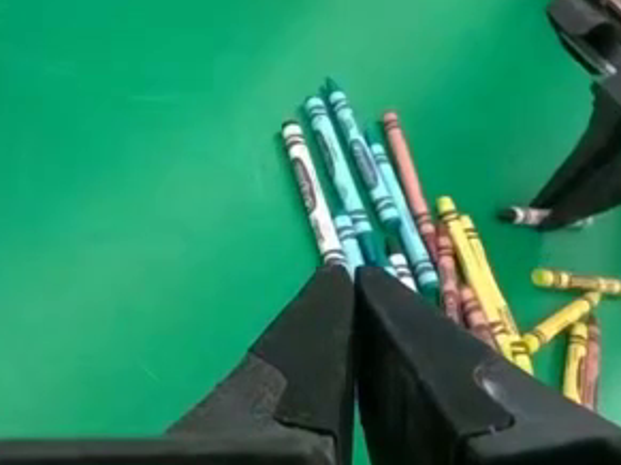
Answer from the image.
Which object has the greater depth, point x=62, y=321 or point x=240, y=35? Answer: Point x=240, y=35
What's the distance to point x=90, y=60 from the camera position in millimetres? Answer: 272 mm
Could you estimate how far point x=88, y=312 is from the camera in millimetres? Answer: 212 mm
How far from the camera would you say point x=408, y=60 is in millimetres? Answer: 428 mm
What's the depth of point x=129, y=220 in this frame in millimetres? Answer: 239 mm
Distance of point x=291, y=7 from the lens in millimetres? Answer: 385 mm
